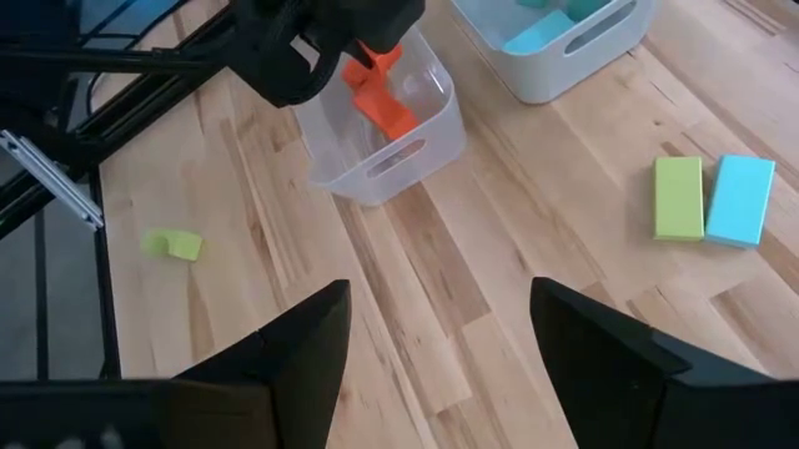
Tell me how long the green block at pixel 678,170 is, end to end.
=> around 6 centimetres
